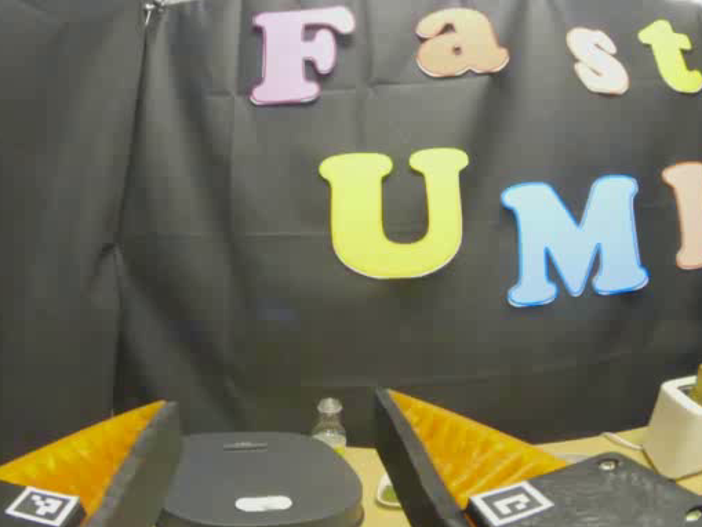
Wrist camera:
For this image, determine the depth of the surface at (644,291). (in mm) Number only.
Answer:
923
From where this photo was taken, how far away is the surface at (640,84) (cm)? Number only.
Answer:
96.6
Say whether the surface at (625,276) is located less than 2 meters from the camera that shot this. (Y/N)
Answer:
Y
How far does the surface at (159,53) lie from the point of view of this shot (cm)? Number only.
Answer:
109.2
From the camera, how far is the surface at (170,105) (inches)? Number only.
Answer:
41.9
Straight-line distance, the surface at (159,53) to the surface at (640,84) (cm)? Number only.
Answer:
145.9
